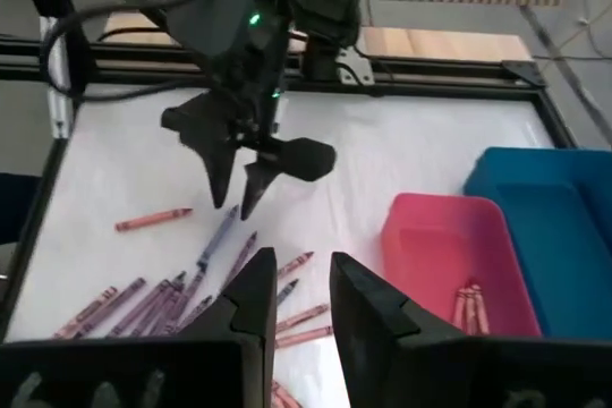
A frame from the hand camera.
Prompt: Horizontal alignment with the blue crayon at 204,258 requires moving which way, left or right?
Response: left

Prompt: Report the distance the pink crayon at 303,258 lies ahead of the fingertips along the gripper's heading. Report lengths in cm.
Response: 29.1 cm

Prompt: In which direction and by how much should the end effector translate sideways to align with the pink-red crayon at 173,214, in cm?
Response: 13.0 cm to the left

Prompt: Does the pink tray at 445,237 lie left or right of the jaws?
Response: right

Prompt: What's the range from the camera to the pink tray, in cm?
Response: 47.2 cm

